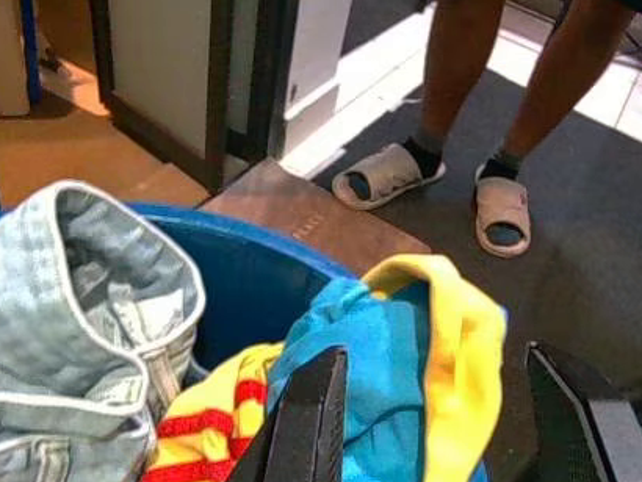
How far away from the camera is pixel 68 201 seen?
31.4cm

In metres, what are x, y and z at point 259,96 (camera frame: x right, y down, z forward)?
(-0.112, -0.263, 1.196)

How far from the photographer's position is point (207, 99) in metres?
1.133

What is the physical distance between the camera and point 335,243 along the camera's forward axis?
1160 millimetres

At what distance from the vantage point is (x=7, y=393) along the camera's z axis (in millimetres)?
263

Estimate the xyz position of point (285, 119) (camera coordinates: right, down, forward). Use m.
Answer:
(-0.067, -0.235, 1.268)

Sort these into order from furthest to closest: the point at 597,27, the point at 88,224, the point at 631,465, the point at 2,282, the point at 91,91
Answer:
1. the point at 91,91
2. the point at 597,27
3. the point at 88,224
4. the point at 2,282
5. the point at 631,465

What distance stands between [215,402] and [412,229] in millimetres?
940

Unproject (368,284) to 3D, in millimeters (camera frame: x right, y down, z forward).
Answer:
(25, 23, 329)

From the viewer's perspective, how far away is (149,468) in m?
0.324

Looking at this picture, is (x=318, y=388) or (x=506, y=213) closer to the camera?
(x=318, y=388)

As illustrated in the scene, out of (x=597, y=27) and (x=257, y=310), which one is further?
(x=597, y=27)

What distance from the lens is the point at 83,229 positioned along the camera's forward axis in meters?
0.327

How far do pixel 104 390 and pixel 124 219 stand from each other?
0.092m

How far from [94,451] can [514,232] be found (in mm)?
1076

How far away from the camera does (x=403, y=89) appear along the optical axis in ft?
5.380

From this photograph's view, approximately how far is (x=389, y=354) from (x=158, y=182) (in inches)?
38.80

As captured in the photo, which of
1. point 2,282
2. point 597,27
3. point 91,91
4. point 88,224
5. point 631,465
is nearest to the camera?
point 631,465

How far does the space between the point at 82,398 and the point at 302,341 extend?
10.4 cm

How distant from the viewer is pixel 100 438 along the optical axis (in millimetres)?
283

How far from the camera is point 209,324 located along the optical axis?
1.265 ft

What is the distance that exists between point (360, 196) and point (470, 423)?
3.237ft
